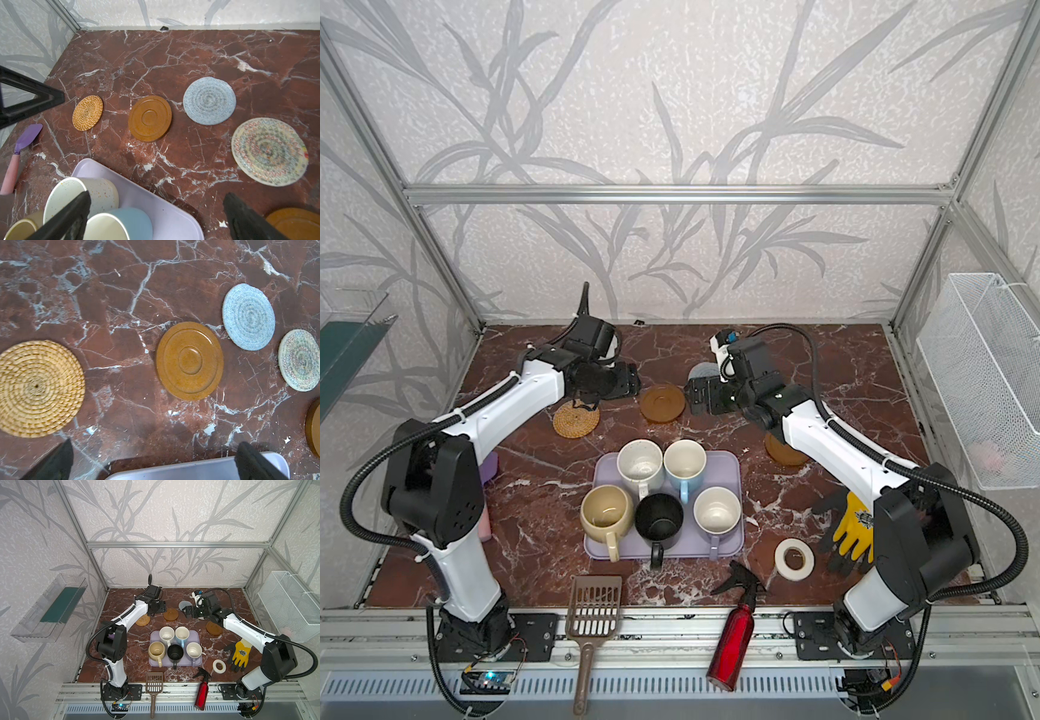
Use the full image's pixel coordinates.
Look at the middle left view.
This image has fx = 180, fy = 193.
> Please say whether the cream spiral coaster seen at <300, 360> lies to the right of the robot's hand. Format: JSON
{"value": true}
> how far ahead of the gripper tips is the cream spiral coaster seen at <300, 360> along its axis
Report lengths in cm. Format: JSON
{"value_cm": 22.1}
